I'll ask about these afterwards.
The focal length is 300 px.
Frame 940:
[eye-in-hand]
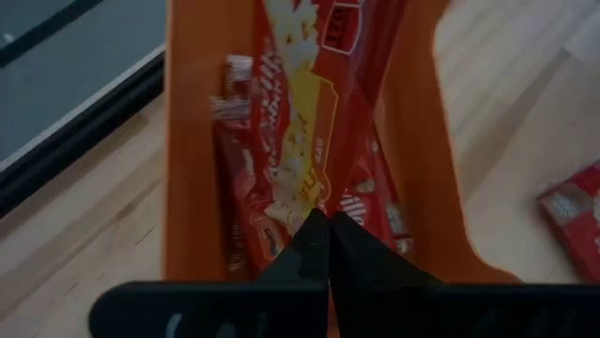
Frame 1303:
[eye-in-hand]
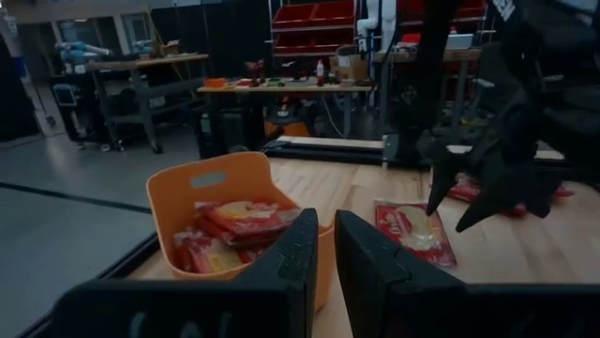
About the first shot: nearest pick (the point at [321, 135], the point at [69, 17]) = The point at [321, 135]
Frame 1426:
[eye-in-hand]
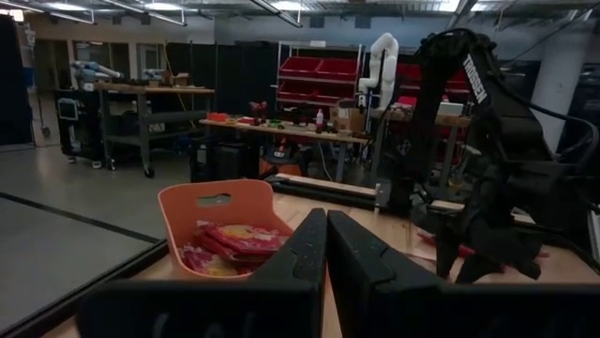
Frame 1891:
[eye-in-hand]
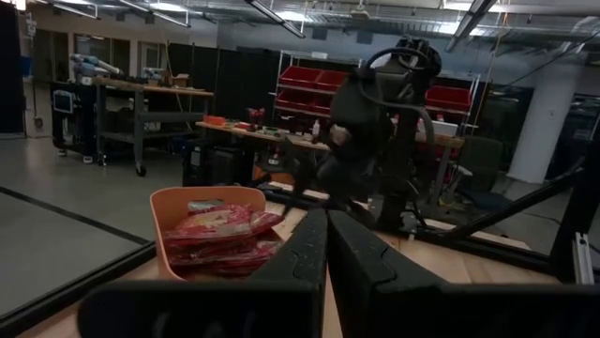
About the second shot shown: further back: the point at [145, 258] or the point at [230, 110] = The point at [230, 110]
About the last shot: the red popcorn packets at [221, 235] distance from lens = 40.3 centimeters
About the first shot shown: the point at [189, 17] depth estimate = 19.7 centimeters
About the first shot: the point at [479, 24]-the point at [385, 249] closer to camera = The point at [385, 249]
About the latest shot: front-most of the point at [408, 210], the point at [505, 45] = The point at [408, 210]
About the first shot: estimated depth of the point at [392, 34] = 8.0 centimeters
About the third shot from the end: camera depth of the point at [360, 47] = 261.6 centimeters
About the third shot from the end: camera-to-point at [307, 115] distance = 300.7 centimeters
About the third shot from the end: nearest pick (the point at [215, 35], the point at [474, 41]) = The point at [474, 41]
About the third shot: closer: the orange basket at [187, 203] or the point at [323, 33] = The orange basket at [187, 203]
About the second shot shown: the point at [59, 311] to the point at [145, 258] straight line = 48.2 centimeters
